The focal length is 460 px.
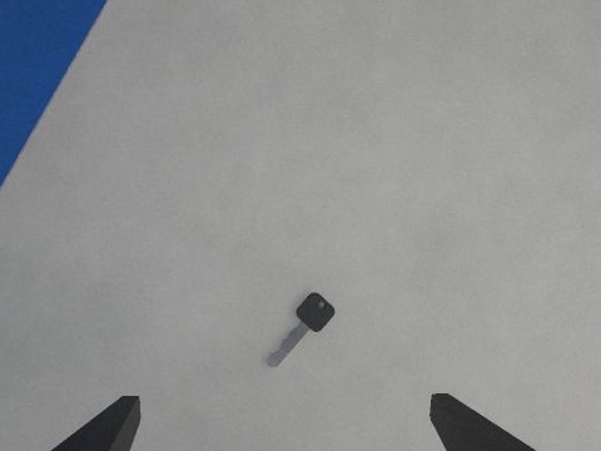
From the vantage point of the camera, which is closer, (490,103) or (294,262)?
(294,262)

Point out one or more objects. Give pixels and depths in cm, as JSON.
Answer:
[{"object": "key", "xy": [308, 322], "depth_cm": 27.7}]

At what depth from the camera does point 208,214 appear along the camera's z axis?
0.273 metres

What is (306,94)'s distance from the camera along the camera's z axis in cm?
29.0

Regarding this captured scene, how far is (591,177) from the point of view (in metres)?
0.322

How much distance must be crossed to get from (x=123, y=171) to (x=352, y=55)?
0.162 m

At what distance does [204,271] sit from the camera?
27.1cm

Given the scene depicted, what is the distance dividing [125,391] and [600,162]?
0.342m

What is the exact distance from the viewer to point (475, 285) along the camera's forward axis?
30.1 centimetres

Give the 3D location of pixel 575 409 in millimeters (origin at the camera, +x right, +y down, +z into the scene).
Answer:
(178, 119, 308)

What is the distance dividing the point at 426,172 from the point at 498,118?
64 millimetres

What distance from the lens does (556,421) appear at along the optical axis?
305 mm

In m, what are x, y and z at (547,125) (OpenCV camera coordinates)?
(0.167, -0.067, 0.318)

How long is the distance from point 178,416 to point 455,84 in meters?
0.272

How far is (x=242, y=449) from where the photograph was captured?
0.268 meters

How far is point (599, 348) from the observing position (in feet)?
1.029
